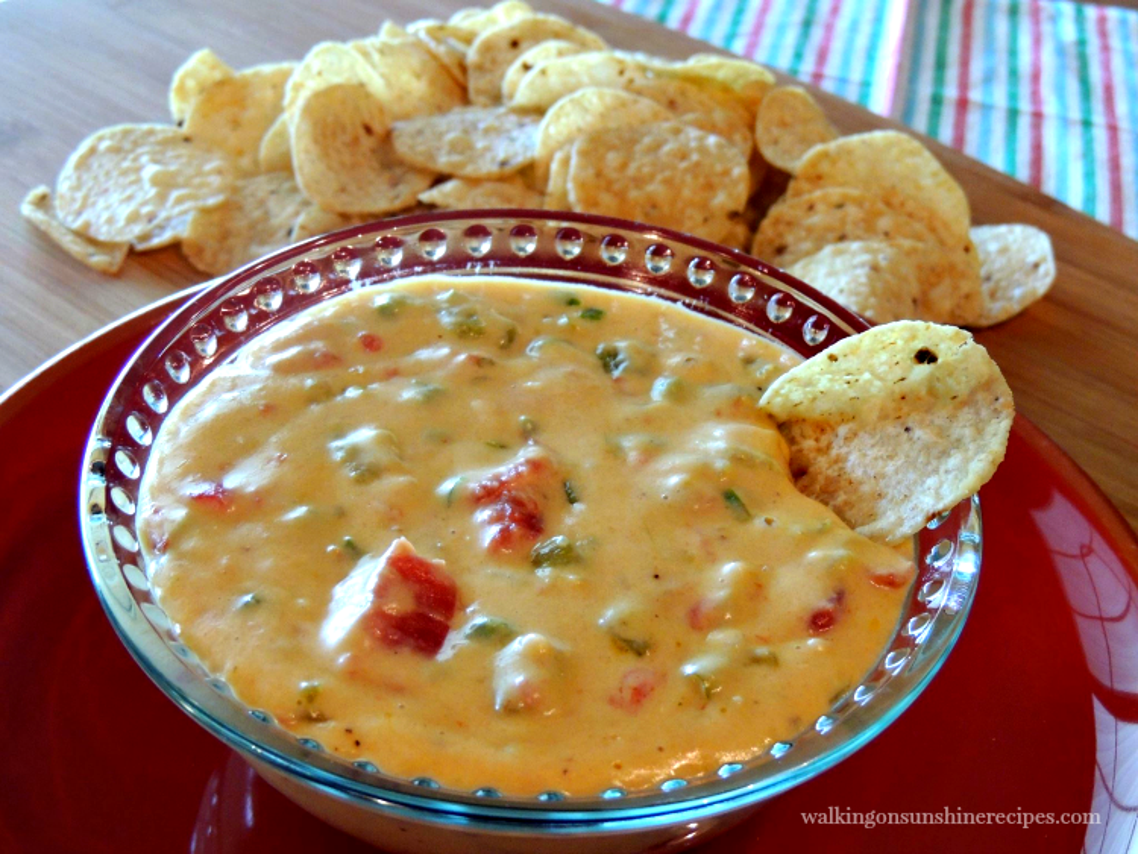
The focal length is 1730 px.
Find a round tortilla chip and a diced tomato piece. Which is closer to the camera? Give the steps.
Round tortilla chip: pixel (894, 423), depth ~ 30.5 cm
Diced tomato piece: pixel (421, 596), depth ~ 26.8 cm
Compare the depths: 26.8 < 30.5
Answer: diced tomato piece
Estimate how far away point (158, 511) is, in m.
0.28
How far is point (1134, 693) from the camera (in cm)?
30.5
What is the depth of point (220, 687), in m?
0.26
